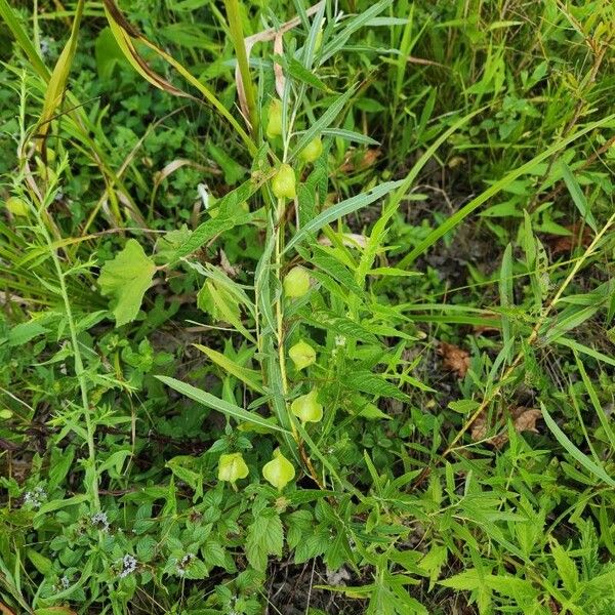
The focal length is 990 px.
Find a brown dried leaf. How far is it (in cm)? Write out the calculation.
Position in the image: (519, 424)
Edge pixels: (470, 435), (541, 415)
Size in pixels = sqrt((541 - 470)**2 + (435 - 415)**2) = 74 px
Physical size ~ 5.5 cm
Distance from the camera = focal length * physical size / size in pixels = 990 * 5.5 / 74 = 73.6 cm
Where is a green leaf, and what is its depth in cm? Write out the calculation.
Position in the image: (219, 404)
Edge pixels: (156, 376), (287, 433)
Size in pixels = sqrt((287 - 156)**2 + (433 - 376)**2) = 143 px
Physical size ~ 8.1 cm
Distance from the camera = focal length * physical size / size in pixels = 990 * 8.1 / 143 = 56.1 cm
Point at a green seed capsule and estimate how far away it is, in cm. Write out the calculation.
Position in the image: (279, 470)
Edge pixels: (278, 448), (280, 490)
Size in pixels = sqrt((280 - 278)**2 + (490 - 448)**2) = 42 px
Physical size ~ 2.4 cm
Distance from the camera = focal length * physical size / size in pixels = 990 * 2.4 / 42 = 56.6 cm
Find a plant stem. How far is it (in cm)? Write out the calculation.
Position in the image: (78, 363)
Edge pixels: (43, 207), (98, 508)
Size in pixels = sqrt((98 - 43)**2 + (508 - 207)**2) = 306 px
Physical size ~ 18.9 cm
Distance from the camera = focal length * physical size / size in pixels = 990 * 18.9 / 306 = 61.1 cm
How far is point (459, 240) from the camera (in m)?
0.83
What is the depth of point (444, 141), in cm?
85.5
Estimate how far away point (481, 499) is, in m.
0.60
